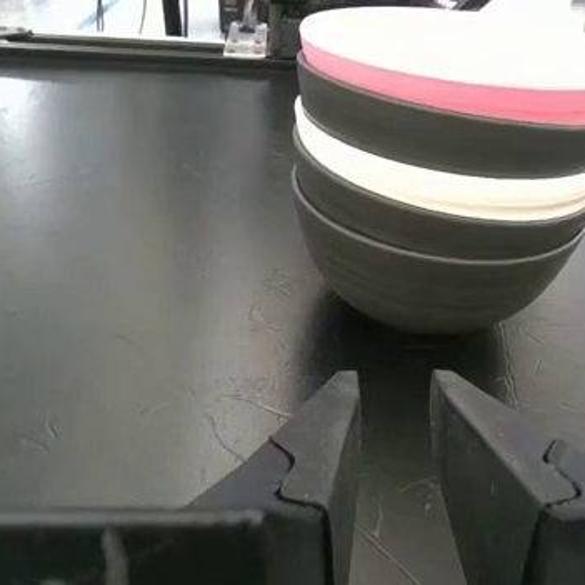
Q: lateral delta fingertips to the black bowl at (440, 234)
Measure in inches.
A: Right: 1.1 inches
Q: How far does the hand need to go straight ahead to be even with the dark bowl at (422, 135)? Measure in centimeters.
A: ~11.7 centimeters
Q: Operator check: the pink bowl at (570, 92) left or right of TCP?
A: Right
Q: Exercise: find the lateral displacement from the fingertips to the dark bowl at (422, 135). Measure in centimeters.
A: Right: 1.8 centimeters
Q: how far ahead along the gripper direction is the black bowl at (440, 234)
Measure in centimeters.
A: ~12.0 centimeters
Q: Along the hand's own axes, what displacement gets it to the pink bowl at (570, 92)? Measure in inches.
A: Right: 2.7 inches, then up: 2.4 inches, then forward: 4.3 inches
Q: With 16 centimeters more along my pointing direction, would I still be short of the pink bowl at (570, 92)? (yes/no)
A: No
